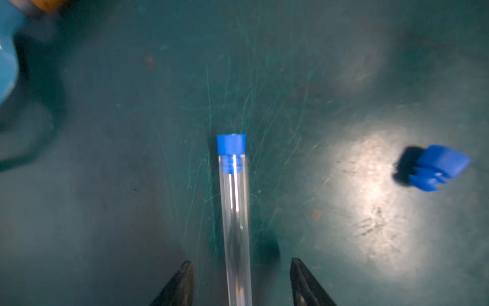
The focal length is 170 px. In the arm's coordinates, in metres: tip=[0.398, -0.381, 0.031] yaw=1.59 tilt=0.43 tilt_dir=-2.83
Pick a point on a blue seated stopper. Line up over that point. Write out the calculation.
Blue seated stopper: pixel (231, 144)
Where the gripper would land: (242, 257)
Gap right in the picture ~ -0.005 m
Gap up in the picture ~ 0.062 m
Picture right, in the arm's axes = (cos(yaw), sin(yaw)) = (cos(1.59), sin(1.59)) = (-0.019, 1.000)
Picture up, in the arm's axes = (-sin(yaw), cos(yaw)) = (-1.000, -0.019)
Move = gap right * picture right + gap up * picture up = -0.005 * (-0.019, 1.000) + 0.062 * (-1.000, -0.019) = (-0.062, -0.006) m
Target = tip + move = (0.398, -0.381) + (-0.062, -0.006) = (0.336, -0.387) m
Length of the move = sqrt((-0.062)**2 + (-0.006)**2) = 0.062 m
Lined up before moving (within 0.02 m)? 0.062 >= 0.02, so no
